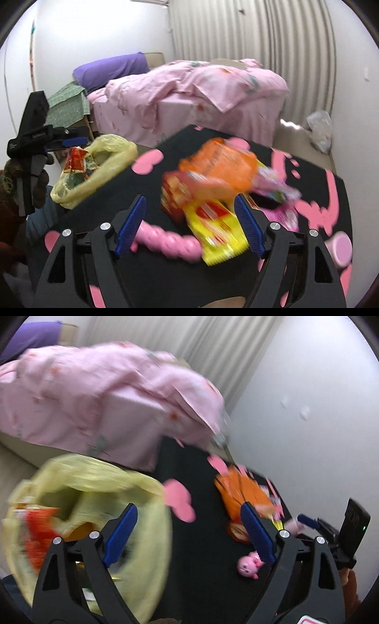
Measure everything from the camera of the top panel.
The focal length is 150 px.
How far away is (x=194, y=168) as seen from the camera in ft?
0.820

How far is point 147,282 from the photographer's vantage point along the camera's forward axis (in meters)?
0.130

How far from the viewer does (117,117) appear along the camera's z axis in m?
0.957

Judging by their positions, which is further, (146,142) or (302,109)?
(302,109)

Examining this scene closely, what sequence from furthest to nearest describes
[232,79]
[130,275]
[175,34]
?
[175,34] → [232,79] → [130,275]

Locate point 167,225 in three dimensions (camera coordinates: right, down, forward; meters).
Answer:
(-0.034, 0.099, 0.202)

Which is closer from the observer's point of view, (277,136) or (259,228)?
(259,228)

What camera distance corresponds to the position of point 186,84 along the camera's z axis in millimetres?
514

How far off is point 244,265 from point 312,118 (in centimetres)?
175.6

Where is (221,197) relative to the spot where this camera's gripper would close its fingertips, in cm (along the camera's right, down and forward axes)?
(4.1, 1.5, 5.9)

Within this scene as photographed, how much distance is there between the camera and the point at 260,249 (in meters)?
0.061

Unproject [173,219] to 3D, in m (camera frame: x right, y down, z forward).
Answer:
(-0.025, 0.092, 0.208)

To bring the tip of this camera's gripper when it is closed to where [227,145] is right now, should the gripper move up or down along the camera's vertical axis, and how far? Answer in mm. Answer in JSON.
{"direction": "up", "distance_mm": 62}

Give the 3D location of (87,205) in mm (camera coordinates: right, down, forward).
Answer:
(-195, 88, 218)

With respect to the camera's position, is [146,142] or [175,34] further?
[175,34]

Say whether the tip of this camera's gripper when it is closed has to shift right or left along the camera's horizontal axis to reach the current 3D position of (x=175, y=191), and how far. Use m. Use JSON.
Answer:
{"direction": "left", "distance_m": 0.021}

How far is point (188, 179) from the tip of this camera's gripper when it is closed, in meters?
0.071

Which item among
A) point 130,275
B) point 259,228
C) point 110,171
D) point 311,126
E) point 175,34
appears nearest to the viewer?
point 259,228

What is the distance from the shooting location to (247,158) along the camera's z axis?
243mm

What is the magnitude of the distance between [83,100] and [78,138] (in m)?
1.448

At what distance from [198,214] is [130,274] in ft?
0.428

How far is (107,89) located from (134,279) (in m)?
1.068

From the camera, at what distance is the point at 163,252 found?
15.5 centimetres

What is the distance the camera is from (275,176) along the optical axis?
21.1cm

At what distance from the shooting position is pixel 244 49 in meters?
1.579

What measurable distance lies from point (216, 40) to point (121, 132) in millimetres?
2056

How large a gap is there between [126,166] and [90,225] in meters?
0.156
